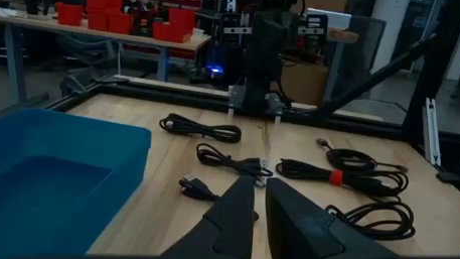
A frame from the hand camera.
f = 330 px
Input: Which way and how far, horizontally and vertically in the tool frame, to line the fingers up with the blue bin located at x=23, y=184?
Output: Left by 10.7 in, then down by 5.3 in
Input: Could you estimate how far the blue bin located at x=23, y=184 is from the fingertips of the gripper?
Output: About 15.7 in
